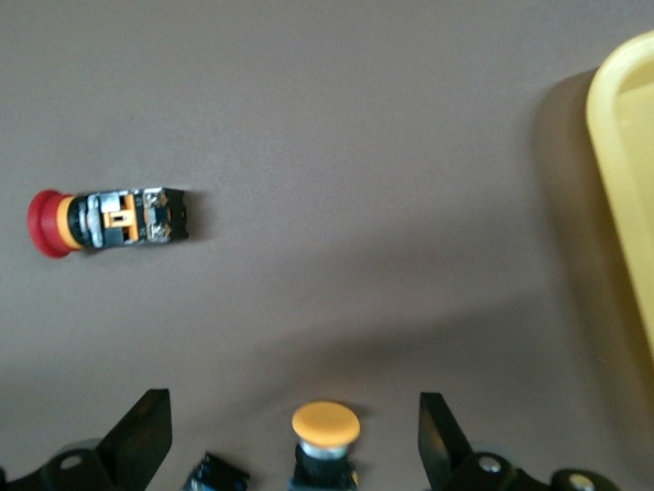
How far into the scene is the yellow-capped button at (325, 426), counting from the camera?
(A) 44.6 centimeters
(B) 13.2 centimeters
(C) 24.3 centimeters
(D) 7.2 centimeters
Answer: C
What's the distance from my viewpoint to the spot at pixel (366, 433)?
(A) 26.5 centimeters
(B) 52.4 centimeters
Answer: A
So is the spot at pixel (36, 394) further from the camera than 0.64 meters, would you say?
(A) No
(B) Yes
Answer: A
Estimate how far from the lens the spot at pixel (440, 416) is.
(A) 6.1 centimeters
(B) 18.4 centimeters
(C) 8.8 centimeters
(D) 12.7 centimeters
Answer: D
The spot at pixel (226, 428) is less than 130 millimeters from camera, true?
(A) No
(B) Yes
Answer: A
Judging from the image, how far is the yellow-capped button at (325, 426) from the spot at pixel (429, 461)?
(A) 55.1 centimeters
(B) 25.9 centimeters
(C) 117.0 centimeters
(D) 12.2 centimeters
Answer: D
